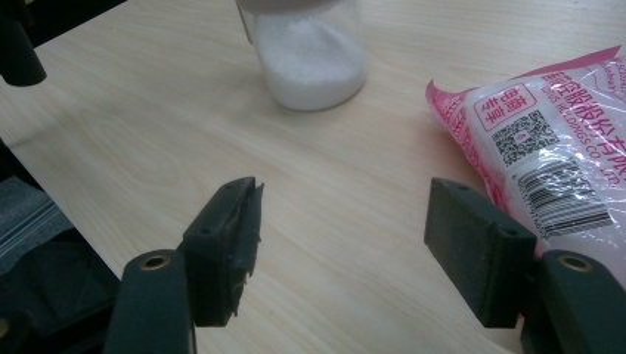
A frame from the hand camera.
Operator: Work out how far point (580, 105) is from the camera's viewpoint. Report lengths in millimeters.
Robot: 127 mm
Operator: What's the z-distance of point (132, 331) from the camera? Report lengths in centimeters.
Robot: 5.0 cm
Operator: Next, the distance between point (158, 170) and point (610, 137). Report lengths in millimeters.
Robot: 249 mm
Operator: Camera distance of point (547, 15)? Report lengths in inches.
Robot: 10.4 in
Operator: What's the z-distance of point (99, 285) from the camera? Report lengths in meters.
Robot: 0.274 m
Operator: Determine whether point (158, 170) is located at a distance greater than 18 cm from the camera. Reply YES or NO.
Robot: YES
